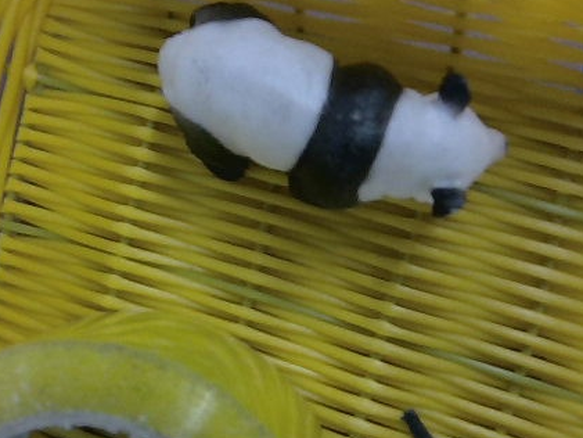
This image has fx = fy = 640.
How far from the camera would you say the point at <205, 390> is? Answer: About 12.7 cm
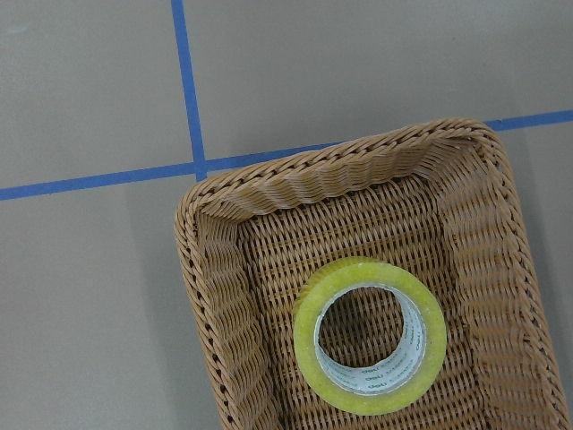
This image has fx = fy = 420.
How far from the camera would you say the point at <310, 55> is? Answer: About 37.4 cm
